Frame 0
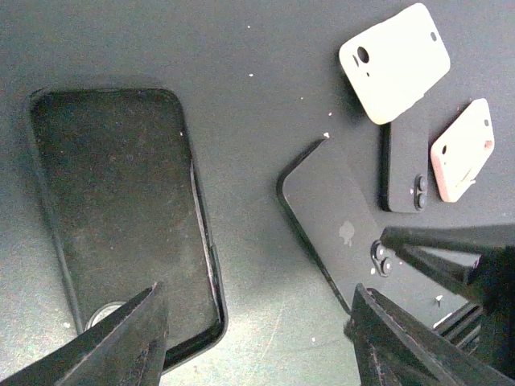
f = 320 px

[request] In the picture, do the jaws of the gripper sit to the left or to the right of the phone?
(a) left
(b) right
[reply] a
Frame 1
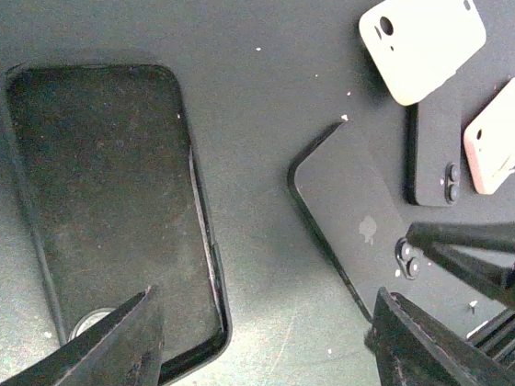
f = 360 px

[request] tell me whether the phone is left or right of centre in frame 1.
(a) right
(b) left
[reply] a
